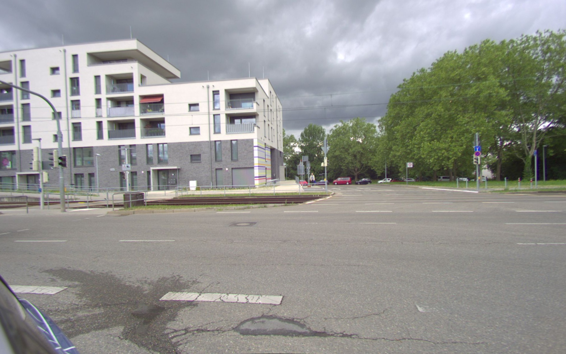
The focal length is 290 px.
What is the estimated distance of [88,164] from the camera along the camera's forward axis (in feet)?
138

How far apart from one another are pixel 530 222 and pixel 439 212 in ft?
9.45

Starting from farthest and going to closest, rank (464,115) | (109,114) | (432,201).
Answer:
1. (109,114)
2. (464,115)
3. (432,201)

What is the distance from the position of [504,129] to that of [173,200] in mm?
43206

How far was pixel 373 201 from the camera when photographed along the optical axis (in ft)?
54.0

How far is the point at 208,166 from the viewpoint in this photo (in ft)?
119

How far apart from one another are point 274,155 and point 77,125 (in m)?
29.0

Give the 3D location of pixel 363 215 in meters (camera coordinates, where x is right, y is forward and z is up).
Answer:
(3.01, 10.36, -1.36)

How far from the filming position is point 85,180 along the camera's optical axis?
3837 cm

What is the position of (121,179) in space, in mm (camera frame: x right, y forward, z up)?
(-20435, 38136, -473)

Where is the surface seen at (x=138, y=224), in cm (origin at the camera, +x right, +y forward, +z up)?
(-464, 978, -155)

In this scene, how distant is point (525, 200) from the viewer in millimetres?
14765

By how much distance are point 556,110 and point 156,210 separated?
166 ft

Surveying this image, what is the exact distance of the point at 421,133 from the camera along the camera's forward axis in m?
36.9

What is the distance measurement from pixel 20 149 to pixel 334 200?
44.1m

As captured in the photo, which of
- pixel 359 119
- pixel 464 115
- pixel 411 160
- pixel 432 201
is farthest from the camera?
pixel 359 119

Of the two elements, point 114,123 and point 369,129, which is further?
point 369,129

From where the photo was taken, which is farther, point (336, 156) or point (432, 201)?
point (336, 156)

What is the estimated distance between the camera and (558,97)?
3809 centimetres

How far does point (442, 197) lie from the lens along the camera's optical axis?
17535 mm

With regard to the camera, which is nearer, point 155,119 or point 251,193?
point 251,193

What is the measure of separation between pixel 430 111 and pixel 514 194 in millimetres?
21735

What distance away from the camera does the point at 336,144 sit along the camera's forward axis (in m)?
76.4
